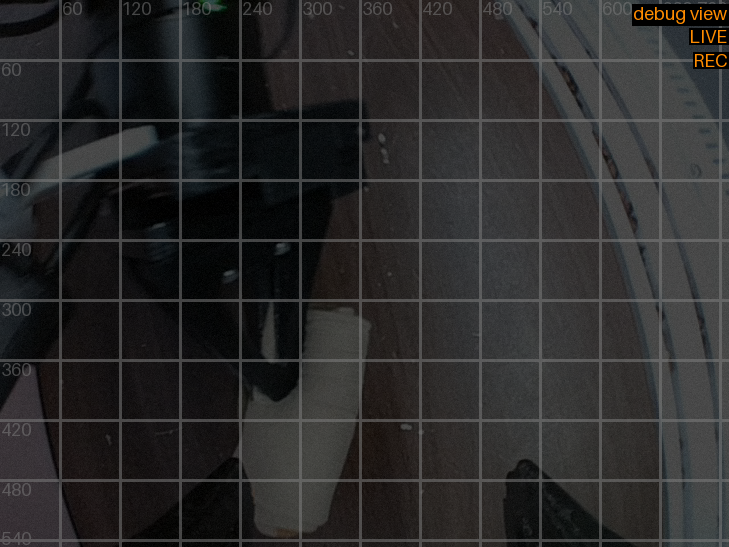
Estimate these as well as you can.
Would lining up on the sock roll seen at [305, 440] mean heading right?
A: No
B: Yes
A

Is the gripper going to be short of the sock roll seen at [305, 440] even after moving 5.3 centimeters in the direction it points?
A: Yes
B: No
B

